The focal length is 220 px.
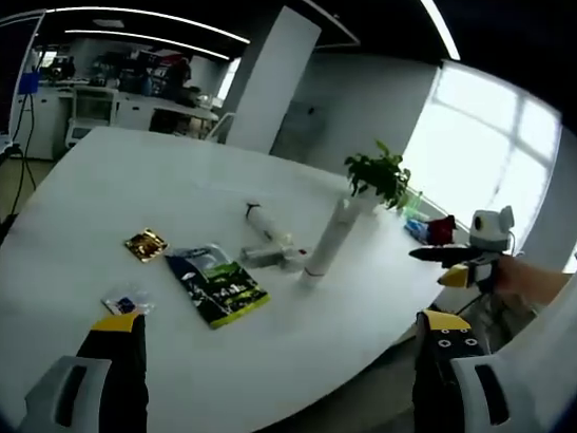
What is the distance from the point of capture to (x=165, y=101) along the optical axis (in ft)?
7.755

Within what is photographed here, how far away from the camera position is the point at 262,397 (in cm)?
19.1

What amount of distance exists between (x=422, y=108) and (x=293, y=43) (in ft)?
6.200

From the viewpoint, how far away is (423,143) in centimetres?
219.0

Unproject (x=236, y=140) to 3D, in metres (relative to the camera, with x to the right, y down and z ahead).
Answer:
(-0.700, -1.028, 2.868)

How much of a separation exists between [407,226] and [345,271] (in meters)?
0.841

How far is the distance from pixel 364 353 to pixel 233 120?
2.921 metres

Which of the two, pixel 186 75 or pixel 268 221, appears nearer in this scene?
pixel 268 221

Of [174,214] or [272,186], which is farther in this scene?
[272,186]

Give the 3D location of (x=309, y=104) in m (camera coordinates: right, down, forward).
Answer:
(0.371, -1.910, 3.459)

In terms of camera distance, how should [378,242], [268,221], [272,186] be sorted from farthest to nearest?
[272,186] → [378,242] → [268,221]

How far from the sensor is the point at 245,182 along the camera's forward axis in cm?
77.3

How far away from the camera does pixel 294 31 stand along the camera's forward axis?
227.2 centimetres

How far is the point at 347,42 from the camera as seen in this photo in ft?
8.931

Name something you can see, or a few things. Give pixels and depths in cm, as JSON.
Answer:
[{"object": "tiny packet", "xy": [128, 303], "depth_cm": 21.8}, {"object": "round white table", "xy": [98, 204], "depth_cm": 33.9}, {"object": "tall white tube", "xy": [330, 241], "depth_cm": 36.4}, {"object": "pump bottle", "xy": [261, 222], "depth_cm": 50.5}, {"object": "small gold sachet", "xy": [146, 244], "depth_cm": 32.2}, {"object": "potted plant", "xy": [379, 176], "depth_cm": 104.3}]

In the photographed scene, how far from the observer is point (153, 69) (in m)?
3.379

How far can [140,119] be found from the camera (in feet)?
5.794

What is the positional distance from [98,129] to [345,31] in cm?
324.3
